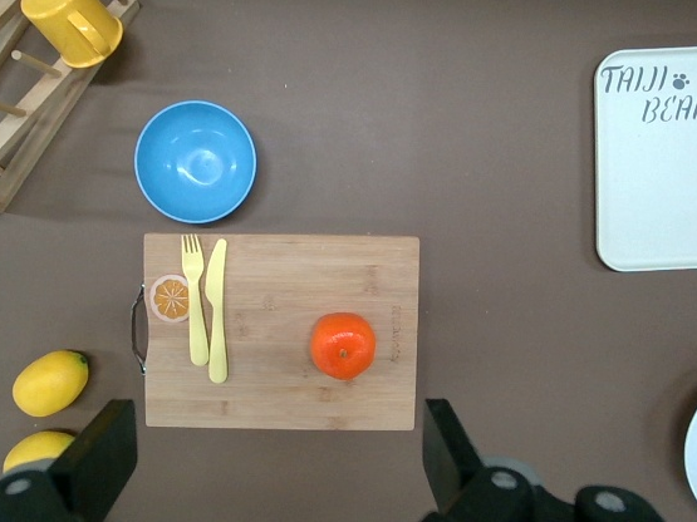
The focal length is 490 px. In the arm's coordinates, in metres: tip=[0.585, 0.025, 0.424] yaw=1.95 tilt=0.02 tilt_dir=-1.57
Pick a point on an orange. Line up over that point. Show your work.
Orange: pixel (342, 340)
Going straight down, the gripper lands at: (308, 249)
Error right in the picture ≈ 0.037 m
Error up in the picture ≈ -0.092 m
Picture right, in the arm's axes = (cos(yaw), sin(yaw)) = (cos(1.95), sin(1.95)) = (-0.370, 0.929)
Picture up, in the arm's axes = (-sin(yaw), cos(yaw)) = (-0.929, -0.370)
Move = error right × picture right + error up × picture up = 0.037 × (-0.370, 0.929) + (-0.092) × (-0.929, -0.370) = (0.072, 0.068) m
Goal = tip + move = (0.585, 0.025) + (0.072, 0.068) = (0.657, 0.093) m
Length of the move = √(0.072² + 0.068²) = 0.099 m
Lined up before moving (within 0.02 m)? 0.099 ≥ 0.02, so no
